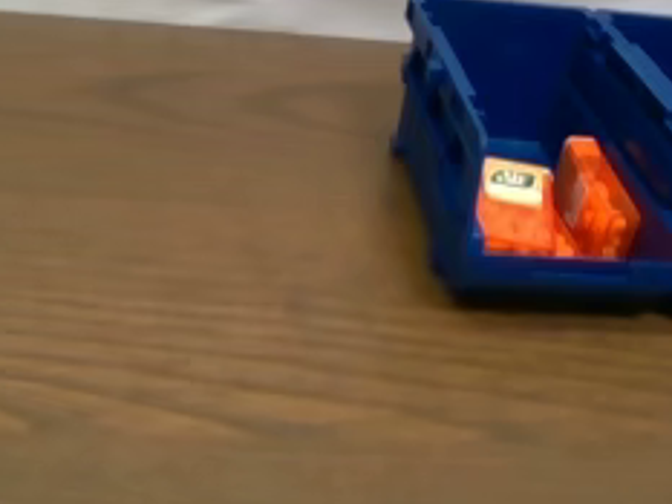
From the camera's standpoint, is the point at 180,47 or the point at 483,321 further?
the point at 180,47

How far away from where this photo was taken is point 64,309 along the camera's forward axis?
361mm

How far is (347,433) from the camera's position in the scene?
0.334 m

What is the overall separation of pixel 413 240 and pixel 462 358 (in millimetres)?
77

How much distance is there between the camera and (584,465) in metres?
0.342

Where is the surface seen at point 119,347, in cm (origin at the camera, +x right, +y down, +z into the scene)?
(-8.2, 3.5, 35.0)

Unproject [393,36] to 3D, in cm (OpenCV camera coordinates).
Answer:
(3.7, -14.2, 60.7)

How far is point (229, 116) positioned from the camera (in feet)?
1.647

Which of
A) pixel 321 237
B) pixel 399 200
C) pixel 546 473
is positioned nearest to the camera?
pixel 546 473

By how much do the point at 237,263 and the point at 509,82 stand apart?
7.48 inches

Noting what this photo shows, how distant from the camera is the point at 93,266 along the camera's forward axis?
1.262ft

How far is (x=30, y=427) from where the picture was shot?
1.025ft

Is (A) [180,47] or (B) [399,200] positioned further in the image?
(A) [180,47]

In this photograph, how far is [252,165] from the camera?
465 mm

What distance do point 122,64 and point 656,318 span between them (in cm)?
31.6

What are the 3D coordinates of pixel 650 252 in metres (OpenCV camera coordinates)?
(0.130, -0.001, 0.402)

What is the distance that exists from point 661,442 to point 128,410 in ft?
0.635

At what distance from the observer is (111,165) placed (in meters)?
0.445

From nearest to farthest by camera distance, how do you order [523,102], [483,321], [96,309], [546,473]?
1. [546,473]
2. [96,309]
3. [483,321]
4. [523,102]

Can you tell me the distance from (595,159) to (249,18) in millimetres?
263

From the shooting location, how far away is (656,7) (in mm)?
618

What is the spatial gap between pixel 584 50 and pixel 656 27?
49 millimetres

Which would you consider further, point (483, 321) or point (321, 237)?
point (321, 237)
